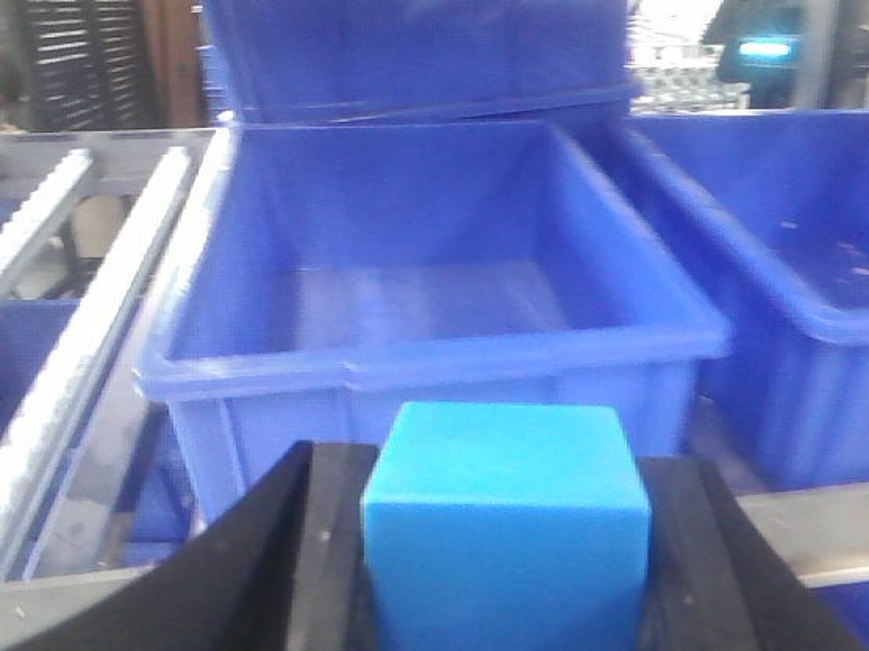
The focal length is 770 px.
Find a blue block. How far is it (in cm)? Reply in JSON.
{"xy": [505, 601], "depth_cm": 9.7}
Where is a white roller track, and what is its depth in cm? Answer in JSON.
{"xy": [78, 313], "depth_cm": 79.9}
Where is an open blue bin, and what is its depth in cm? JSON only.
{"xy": [436, 313], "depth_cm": 82.9}
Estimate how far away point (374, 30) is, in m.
0.802
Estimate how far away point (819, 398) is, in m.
0.547
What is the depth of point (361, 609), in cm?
9.2
